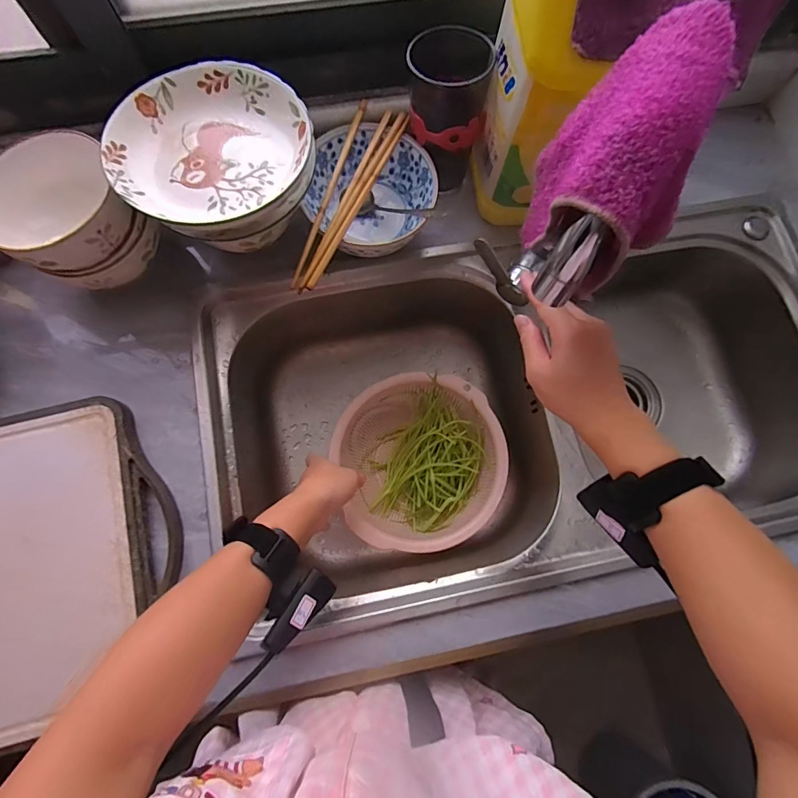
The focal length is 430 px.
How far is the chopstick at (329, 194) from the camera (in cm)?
45.2
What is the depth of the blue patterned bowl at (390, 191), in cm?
49.1
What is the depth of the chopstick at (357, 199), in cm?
44.9
